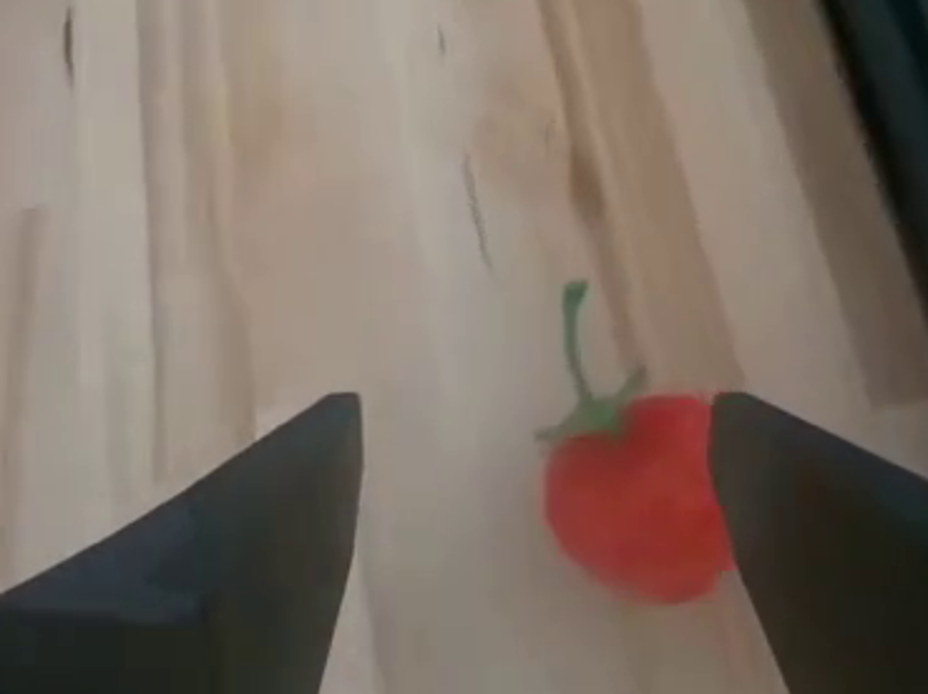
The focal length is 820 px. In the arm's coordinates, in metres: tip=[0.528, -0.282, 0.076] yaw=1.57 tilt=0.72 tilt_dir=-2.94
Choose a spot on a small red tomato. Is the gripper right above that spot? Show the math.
Small red tomato: at (637, 499)
Where the gripper would land: (571, 461)
Gap right in the image ≈ 0.012 m
Gap up in the image ≈ -0.007 m
Image right, in the arm's axes = (cos(yaw), sin(yaw)) = (cos(1.57), sin(1.57)) = (0.001, 1.000)
Image up, in the arm's axes = (-sin(yaw), cos(yaw)) = (-1.000, 0.001)
Move = gap right × image right + gap up × image up = 0.012 × (0.001, 1.000) + (-0.007) × (-1.000, 0.001) = (0.007, 0.012) m
Target = tip + move = (0.528, -0.282) + (0.007, 0.012) = (0.535, -0.270) m
Distance to move = √(0.007² + 0.012²) = 0.014 m
Lined up (within 0.02 m)? 0.014 < 0.02, so yes
